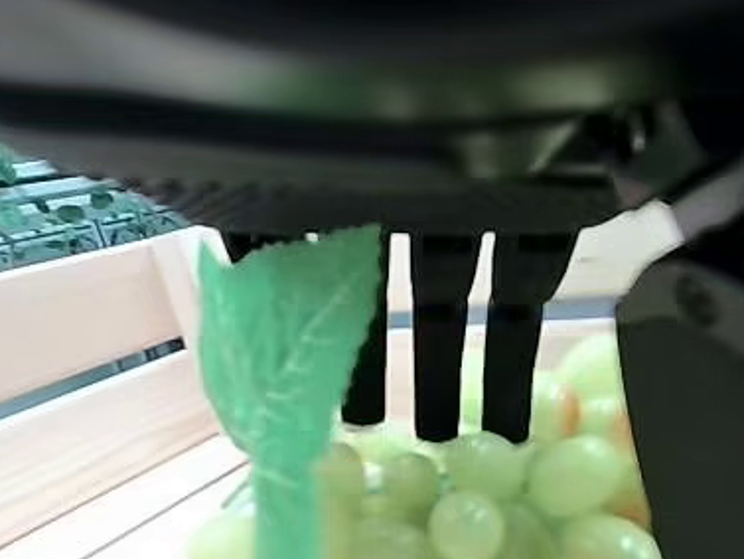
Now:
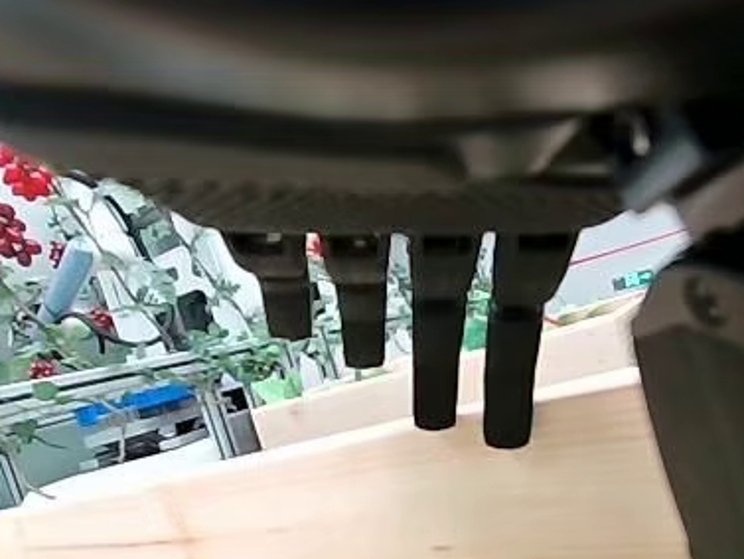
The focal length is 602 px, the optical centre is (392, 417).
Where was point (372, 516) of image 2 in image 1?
hidden
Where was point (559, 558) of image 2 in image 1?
hidden
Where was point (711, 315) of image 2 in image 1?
on the gripper
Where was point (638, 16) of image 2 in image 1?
on the gripper
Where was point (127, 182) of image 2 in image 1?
on the gripper
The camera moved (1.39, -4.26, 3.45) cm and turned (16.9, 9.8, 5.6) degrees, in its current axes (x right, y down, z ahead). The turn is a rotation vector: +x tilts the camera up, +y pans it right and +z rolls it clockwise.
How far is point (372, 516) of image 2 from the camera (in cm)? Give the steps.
Same point in image 1: hidden, so can't triangulate
Estimated depth ~ 22.1 cm
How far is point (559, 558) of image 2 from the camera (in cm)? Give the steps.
Same point in image 1: hidden, so can't triangulate
Estimated depth ~ 19.0 cm
